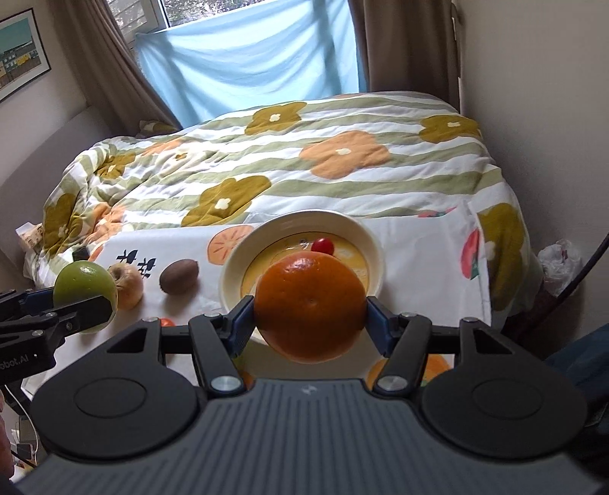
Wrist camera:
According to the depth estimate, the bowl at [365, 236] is 0.36 m from the camera.
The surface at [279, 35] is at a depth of 1.29 m.
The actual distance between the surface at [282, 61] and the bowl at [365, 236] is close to 1.45 m.
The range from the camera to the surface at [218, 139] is 1.21 m.
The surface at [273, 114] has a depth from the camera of 1.23 m.
